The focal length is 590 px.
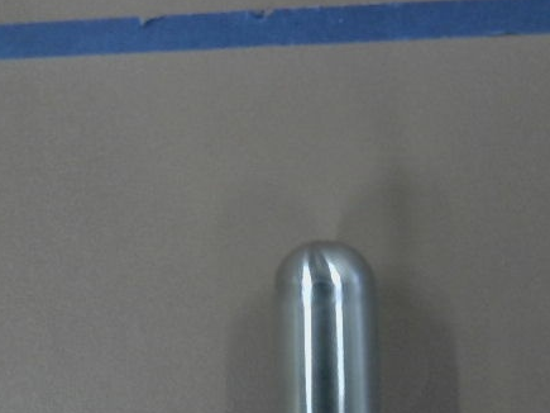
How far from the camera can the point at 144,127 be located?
0.168 metres

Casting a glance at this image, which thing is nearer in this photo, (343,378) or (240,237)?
(343,378)

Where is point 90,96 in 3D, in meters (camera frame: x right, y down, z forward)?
(-0.052, -0.031, 0.169)

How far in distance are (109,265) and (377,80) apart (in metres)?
0.091

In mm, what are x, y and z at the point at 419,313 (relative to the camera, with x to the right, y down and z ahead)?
(39, 29, 159)

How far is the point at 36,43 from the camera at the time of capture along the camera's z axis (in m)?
0.170

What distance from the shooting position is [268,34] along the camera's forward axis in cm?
16.3

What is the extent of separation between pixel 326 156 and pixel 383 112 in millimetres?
19

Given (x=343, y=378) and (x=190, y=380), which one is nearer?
(x=343, y=378)

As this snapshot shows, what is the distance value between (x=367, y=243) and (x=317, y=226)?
0.014 m

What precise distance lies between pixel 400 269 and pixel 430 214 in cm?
1.7

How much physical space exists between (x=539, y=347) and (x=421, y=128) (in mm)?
67

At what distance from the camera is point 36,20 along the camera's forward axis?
17.0 centimetres

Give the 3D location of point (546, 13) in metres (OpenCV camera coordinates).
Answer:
(0.071, -0.051, 0.154)

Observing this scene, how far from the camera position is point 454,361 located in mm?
158

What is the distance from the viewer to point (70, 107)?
17.0cm

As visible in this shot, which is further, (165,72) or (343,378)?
(165,72)

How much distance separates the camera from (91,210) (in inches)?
6.70

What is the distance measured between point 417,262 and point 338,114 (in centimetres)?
4.6

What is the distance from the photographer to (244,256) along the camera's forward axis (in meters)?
0.165

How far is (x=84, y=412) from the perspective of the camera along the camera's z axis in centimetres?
17.3
